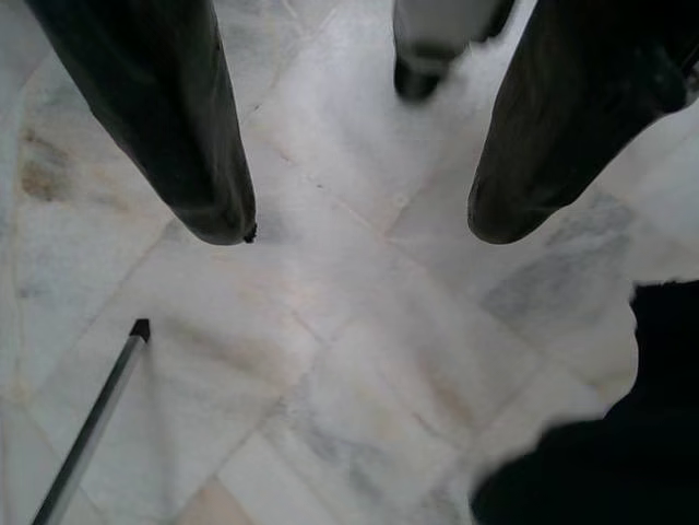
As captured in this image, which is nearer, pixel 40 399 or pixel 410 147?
pixel 410 147

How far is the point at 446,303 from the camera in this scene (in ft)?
2.188

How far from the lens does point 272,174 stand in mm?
670

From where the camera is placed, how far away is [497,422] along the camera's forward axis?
2.223ft

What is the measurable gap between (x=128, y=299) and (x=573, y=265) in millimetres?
704

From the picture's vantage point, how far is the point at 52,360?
742 mm

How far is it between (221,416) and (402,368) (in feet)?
1.013

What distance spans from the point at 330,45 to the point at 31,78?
484 mm

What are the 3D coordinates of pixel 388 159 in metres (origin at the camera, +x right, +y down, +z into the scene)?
(0.057, -0.164, 0.651)

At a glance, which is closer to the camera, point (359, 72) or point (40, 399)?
point (359, 72)

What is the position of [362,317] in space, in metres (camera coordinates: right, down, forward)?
(0.018, 0.075, 0.681)

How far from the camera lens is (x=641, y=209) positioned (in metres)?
0.640

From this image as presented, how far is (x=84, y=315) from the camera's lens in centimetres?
72.6

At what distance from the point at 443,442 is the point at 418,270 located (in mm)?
275

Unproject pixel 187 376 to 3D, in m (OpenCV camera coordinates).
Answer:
(-0.268, 0.176, 0.716)

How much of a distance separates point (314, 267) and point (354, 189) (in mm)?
134

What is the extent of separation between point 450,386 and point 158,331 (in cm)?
47.7

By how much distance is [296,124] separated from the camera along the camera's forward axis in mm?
657

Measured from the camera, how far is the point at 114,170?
2.281ft

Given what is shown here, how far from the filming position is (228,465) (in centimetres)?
72.6
